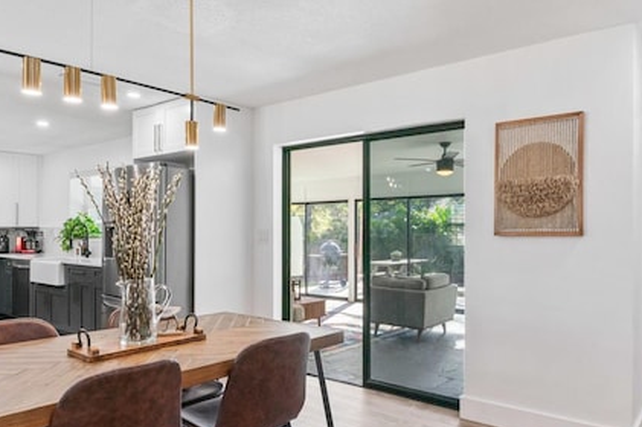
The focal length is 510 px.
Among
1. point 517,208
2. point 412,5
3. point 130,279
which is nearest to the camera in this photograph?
point 130,279

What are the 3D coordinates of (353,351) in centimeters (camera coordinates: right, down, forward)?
(33, 139, 509)

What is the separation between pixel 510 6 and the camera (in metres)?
2.69

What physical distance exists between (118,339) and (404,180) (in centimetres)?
243

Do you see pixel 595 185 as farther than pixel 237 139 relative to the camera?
No

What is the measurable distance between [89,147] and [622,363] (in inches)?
261

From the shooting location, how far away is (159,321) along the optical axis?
8.26 feet

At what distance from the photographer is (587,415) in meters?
2.90

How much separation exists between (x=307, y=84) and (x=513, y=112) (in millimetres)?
1645

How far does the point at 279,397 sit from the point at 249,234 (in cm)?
293

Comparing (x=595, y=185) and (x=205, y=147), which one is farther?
(x=205, y=147)

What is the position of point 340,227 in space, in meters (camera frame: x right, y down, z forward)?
(0.23, 0.17, 5.70)

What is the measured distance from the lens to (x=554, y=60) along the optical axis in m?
3.12

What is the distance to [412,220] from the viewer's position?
3953mm

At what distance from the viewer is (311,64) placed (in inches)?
144

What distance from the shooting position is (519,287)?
126 inches

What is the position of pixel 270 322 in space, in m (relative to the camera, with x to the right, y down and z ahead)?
(-0.28, 0.61, 2.85)

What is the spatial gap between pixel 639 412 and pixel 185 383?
270 cm

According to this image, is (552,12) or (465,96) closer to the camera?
(552,12)

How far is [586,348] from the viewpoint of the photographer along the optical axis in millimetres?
2929

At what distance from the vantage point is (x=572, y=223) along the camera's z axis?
2998 millimetres

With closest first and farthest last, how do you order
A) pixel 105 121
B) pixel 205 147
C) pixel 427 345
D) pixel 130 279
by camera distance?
pixel 130 279 → pixel 427 345 → pixel 205 147 → pixel 105 121

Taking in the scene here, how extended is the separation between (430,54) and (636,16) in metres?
1.18
